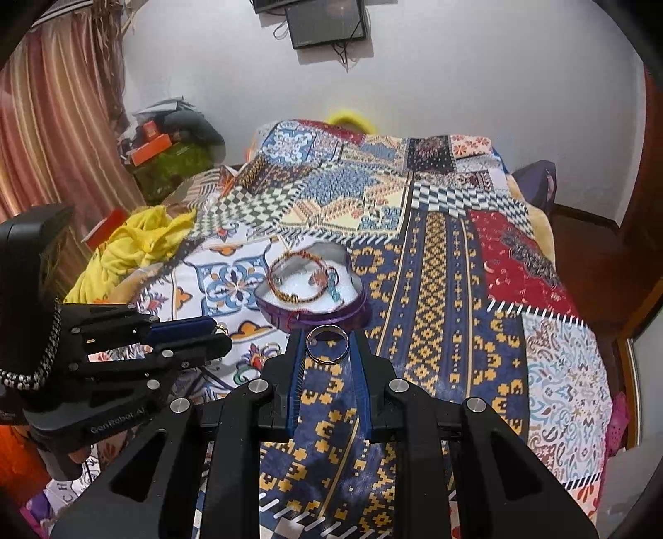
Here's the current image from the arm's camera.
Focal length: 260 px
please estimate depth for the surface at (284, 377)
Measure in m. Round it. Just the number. 0.09
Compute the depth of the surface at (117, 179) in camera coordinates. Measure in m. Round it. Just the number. 1.30
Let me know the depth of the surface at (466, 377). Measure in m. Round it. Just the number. 0.15
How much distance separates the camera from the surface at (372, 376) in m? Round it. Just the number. 0.08
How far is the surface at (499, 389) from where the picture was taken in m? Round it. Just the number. 0.13
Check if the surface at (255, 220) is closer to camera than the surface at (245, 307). nope
